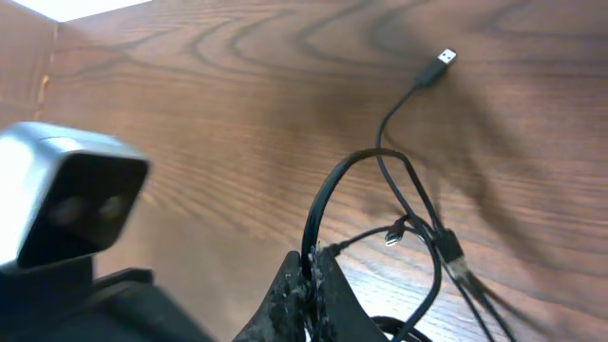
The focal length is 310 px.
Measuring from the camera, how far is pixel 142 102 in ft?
1.739

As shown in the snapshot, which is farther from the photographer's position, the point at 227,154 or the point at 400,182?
the point at 227,154

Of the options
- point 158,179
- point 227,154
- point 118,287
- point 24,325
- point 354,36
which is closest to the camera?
point 24,325

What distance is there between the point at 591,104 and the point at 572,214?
8.5 cm

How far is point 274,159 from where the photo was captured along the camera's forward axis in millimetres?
376

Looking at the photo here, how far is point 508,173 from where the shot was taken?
25.5 cm

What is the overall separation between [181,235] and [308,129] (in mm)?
243

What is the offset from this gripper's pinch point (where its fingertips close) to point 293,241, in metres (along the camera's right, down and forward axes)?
(-0.009, 0.047, 0.254)

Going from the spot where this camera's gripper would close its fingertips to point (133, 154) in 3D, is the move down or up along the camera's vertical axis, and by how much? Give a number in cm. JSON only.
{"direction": "up", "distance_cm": 4.1}

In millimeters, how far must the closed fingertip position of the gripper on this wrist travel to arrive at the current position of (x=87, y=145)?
84

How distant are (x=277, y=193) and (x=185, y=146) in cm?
18.2

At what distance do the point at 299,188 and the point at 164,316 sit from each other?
9.45 inches

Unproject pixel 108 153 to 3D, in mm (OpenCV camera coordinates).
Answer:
(-69, -6, 110)

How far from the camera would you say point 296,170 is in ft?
1.172

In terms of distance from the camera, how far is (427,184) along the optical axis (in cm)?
28.6

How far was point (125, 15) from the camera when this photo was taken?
593 mm

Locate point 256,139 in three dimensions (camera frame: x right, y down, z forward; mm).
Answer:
(-56, -38, 392)

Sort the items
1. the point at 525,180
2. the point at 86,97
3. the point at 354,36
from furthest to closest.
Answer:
1. the point at 86,97
2. the point at 354,36
3. the point at 525,180

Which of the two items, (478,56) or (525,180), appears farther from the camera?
(478,56)

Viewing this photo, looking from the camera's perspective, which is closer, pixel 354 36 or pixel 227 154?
pixel 354 36

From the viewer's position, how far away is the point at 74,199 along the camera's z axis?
0.344 feet

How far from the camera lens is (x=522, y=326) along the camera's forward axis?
9.38 inches

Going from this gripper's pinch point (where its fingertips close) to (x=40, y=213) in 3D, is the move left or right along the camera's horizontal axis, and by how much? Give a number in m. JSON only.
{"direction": "left", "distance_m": 0.082}

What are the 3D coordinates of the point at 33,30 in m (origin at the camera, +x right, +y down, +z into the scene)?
(-0.623, -0.323, 0.713)

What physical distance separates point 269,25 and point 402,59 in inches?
7.44

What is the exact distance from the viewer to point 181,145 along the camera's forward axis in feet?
1.524

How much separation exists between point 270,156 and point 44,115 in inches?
26.94
